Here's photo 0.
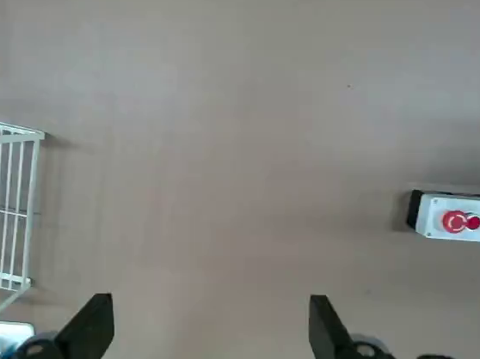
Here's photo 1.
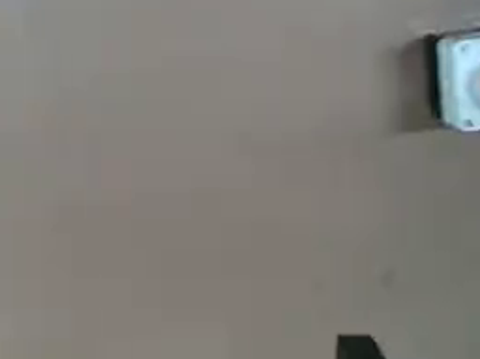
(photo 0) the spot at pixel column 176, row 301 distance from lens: 65.5 cm
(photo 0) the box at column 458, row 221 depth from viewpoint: 54.6 cm
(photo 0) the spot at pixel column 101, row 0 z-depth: 56.3 cm
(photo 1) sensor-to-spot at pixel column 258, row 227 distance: 65.4 cm
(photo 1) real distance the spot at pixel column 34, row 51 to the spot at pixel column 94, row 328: 25.5 cm
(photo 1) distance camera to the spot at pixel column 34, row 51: 58.9 cm
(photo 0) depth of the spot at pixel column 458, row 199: 55.7 cm
